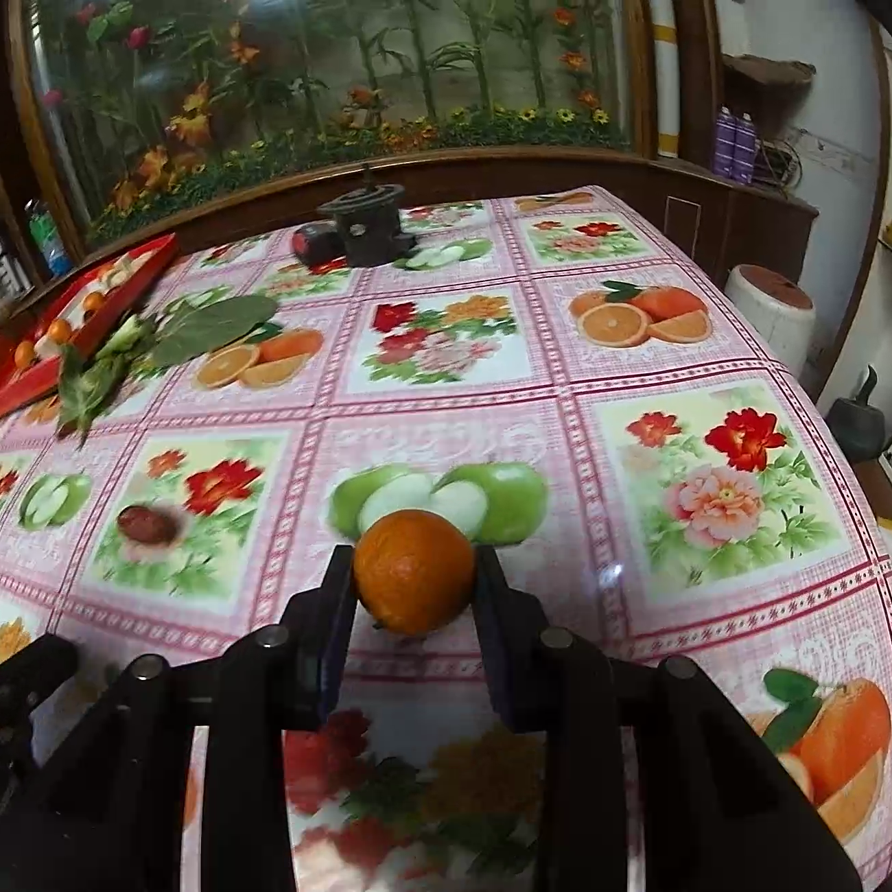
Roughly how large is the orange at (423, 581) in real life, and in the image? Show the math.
Real size ≈ 3.2 cm
Opposite edges: (370, 527), (457, 615)
Size in the image = sqrt((457 - 370)^2 + (615 - 527)^2) = 124 px
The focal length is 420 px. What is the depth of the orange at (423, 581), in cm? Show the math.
Distance from the camera = focal length * real size / size in the image = 420 * 3.2 / 124 = 10.8 cm
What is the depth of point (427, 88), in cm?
80.9
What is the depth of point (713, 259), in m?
0.869
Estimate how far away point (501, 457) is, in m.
0.173
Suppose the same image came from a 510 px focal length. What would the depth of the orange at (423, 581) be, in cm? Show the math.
Distance from the camera = focal length * real size / size in the image = 510 * 3.2 / 124 = 13.2 cm
